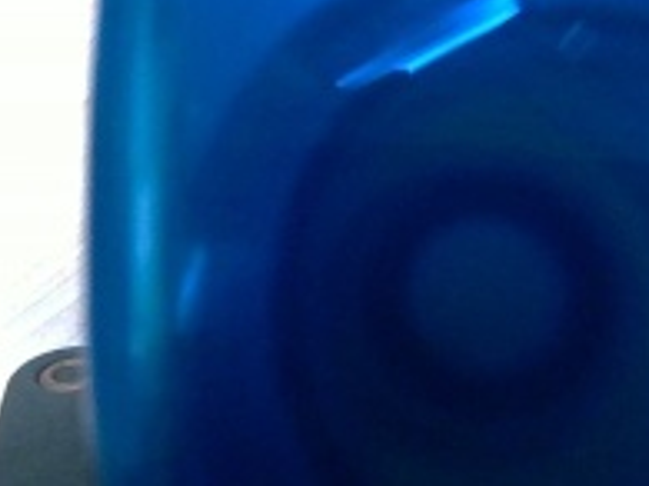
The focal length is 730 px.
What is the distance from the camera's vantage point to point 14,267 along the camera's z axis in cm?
19.7

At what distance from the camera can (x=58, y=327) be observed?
0.191m

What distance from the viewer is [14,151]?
0.687 ft

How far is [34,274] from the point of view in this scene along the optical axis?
0.196 meters

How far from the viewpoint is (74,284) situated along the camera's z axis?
0.196 meters

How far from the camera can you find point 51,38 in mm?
223

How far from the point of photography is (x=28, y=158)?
8.22 inches

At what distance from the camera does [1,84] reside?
8.56 inches

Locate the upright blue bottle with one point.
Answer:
(534, 247)
